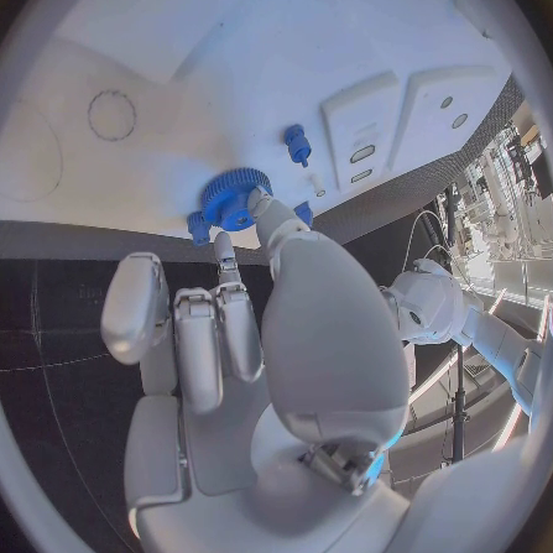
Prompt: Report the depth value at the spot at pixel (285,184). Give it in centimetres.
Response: 14.4 centimetres

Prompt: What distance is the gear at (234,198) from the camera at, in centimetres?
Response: 11.3 centimetres

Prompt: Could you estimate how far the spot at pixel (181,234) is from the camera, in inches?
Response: 6.1 inches

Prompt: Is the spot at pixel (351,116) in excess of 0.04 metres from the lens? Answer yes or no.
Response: yes

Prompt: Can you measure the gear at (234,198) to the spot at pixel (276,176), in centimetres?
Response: 4.0 centimetres

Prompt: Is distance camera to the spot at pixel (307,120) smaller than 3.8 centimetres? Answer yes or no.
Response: no

